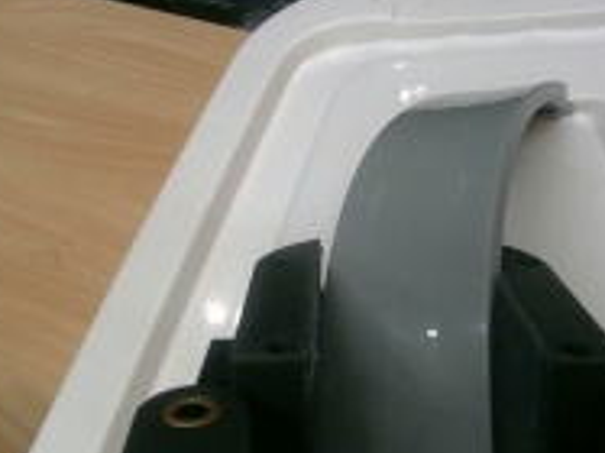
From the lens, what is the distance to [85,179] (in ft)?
1.205

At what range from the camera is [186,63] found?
42.6 cm

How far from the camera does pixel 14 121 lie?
413 mm

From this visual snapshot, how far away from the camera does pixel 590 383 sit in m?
0.068

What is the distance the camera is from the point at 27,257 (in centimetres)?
33.5

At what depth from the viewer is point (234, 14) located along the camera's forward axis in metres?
1.510

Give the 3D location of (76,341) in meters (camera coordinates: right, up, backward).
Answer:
(-0.094, -0.048, -0.295)

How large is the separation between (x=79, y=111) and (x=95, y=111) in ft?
0.034

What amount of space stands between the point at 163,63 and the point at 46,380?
21.7 cm

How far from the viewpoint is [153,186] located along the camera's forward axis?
355 millimetres

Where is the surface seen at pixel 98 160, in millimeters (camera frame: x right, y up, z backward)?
(-106, 34, -375)

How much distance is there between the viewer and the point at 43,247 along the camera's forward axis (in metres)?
0.337

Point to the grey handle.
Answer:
[425, 321]
